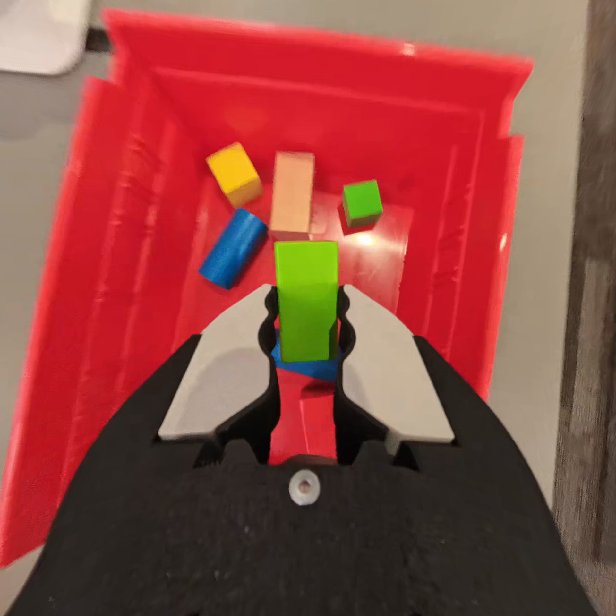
Which one's further back, the point at (120, 62) or the point at (234, 434)? Format: JSON
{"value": "point at (120, 62)"}
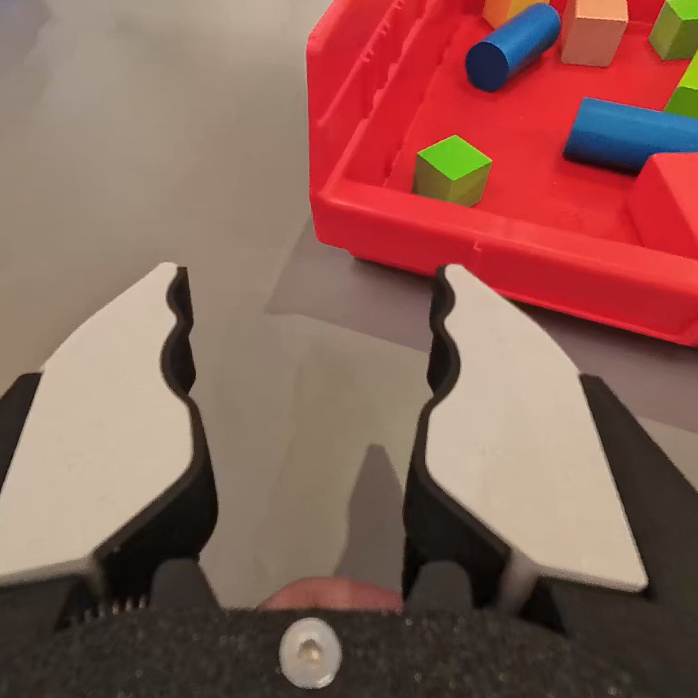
Which one's further back, the point at (141, 42) or the point at (108, 509)? Format: JSON
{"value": "point at (141, 42)"}
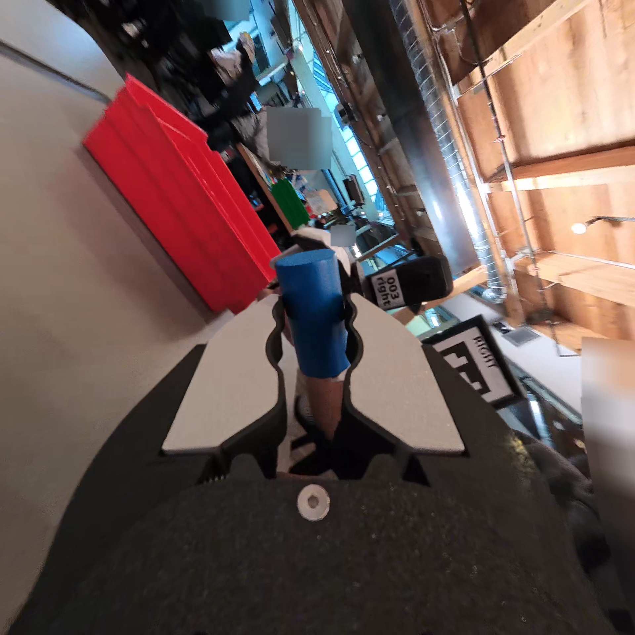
Which one's further back, the point at (362, 61) or the point at (131, 84)? Format: JSON
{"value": "point at (362, 61)"}
